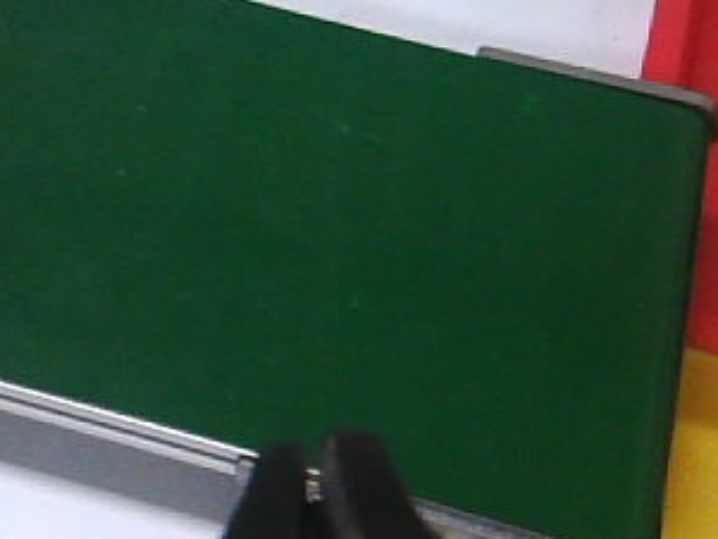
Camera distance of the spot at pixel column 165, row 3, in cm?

Its depth is about 37.6 centimeters.

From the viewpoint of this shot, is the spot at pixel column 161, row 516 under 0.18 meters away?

no

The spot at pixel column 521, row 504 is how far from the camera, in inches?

Maybe 12.0 inches.

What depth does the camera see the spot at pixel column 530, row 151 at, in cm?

Maybe 35.8 centimeters.

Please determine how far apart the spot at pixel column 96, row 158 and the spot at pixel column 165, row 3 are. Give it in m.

Approximately 0.062 meters.

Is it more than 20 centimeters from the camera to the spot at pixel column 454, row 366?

yes

